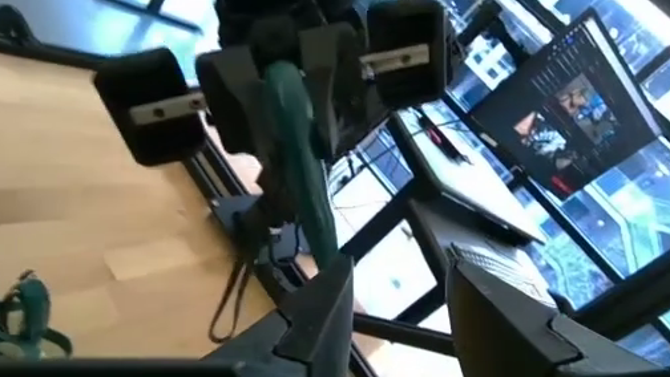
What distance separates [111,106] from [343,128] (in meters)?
0.12

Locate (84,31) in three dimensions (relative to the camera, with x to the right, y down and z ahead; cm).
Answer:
(-133.9, -84.3, 239.1)

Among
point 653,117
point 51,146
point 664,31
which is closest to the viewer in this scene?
point 51,146

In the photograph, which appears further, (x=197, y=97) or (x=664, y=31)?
(x=664, y=31)

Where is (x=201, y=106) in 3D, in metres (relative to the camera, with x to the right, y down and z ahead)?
(-0.075, -0.046, 0.247)

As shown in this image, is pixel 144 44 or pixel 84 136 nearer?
pixel 84 136

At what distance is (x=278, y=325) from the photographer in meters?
0.07

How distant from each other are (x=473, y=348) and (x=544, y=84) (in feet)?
3.68

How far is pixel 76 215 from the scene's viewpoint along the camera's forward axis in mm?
513

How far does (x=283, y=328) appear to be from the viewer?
68 millimetres

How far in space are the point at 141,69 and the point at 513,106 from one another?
1.03 m

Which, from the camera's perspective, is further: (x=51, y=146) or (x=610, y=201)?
(x=610, y=201)

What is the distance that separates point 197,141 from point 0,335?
166 mm

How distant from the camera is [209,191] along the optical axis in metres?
0.68

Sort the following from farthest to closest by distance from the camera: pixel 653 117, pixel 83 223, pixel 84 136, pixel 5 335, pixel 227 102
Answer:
pixel 653 117 → pixel 84 136 → pixel 83 223 → pixel 5 335 → pixel 227 102

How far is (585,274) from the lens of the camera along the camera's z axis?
299.5 cm

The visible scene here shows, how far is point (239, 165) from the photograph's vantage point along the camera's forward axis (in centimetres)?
78.5

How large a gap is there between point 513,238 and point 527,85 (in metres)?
0.57

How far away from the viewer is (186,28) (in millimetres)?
3277

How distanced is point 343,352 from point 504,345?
33 mm

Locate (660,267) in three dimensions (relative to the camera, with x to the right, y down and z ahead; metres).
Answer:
(0.299, 0.073, 0.373)

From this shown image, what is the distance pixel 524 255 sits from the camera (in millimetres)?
1395

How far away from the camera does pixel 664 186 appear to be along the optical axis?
2728 mm
